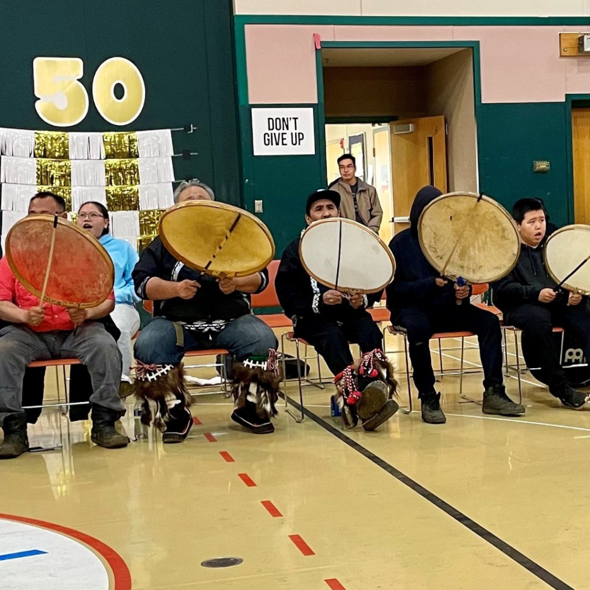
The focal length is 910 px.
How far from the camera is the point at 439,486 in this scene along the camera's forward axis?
3.06 metres

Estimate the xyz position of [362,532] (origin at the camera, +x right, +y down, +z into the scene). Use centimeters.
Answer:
(19, 68, 261)

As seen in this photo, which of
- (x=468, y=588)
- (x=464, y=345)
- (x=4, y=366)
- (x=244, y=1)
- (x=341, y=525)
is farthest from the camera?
(x=244, y=1)

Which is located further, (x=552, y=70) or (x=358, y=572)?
(x=552, y=70)

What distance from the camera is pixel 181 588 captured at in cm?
225

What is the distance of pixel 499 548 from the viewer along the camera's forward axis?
2.43m

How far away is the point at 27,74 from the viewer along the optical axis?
7.82 m

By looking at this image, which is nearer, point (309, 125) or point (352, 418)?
point (352, 418)

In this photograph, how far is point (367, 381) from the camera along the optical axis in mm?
3930

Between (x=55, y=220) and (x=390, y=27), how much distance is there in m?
5.56

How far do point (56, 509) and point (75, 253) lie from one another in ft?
3.60

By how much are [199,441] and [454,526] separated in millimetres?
1557

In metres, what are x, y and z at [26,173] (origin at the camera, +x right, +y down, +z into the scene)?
(-2.32, -1.05, 7.84)

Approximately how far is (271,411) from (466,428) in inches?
33.5

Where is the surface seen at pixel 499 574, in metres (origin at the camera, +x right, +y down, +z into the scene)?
(0.51, 0.69, 2.25)

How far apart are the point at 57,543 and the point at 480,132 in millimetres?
6869

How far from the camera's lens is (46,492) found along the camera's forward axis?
3180 mm

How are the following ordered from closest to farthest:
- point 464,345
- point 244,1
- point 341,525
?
point 341,525, point 464,345, point 244,1

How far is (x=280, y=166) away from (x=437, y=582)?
250 inches

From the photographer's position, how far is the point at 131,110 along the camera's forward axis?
26.5 feet

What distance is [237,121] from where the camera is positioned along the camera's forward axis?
8250 millimetres

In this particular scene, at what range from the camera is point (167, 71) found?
321 inches

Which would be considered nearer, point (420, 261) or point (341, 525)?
point (341, 525)
